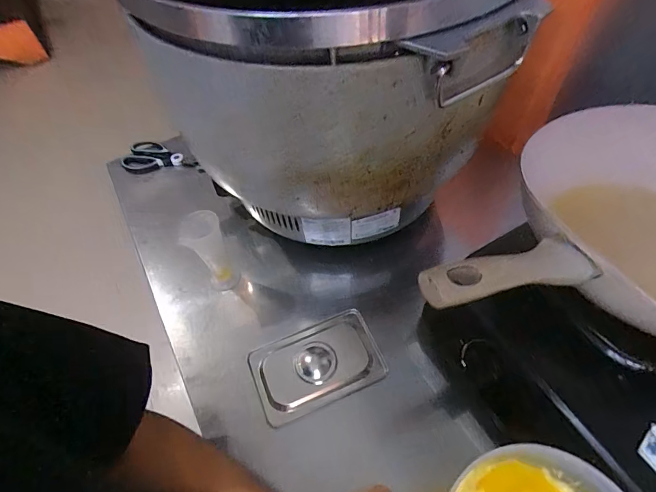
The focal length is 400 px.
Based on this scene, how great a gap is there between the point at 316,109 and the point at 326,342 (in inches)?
13.03

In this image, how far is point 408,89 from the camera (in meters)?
0.342

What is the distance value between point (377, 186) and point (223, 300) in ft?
1.058

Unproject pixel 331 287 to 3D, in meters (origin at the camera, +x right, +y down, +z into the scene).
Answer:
(0.007, 0.073, 0.694)

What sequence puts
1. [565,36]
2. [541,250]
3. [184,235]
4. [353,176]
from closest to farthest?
[541,250], [353,176], [184,235], [565,36]

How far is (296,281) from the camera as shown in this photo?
69.1cm

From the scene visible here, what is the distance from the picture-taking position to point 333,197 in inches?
17.81

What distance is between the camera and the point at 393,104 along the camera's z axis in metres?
0.354

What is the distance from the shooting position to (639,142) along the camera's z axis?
1.573 ft

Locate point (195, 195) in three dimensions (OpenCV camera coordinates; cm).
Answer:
(-25.1, -9.5, 74.6)

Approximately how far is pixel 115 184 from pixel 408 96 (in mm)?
648

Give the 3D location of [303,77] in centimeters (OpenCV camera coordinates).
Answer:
(-2.1, -14.1, 33.0)

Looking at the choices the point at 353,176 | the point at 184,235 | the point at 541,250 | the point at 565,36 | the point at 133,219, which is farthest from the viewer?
the point at 133,219

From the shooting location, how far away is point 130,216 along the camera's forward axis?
0.745 m

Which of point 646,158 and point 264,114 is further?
point 646,158

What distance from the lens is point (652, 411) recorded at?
437 mm

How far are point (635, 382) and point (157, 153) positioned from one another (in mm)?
831

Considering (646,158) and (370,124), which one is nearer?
(370,124)

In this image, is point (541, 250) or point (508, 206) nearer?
point (541, 250)

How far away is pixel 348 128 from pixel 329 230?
0.728ft

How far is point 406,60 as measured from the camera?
320 millimetres

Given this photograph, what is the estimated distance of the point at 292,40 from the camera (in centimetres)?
30.1

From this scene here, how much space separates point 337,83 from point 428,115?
0.095 meters
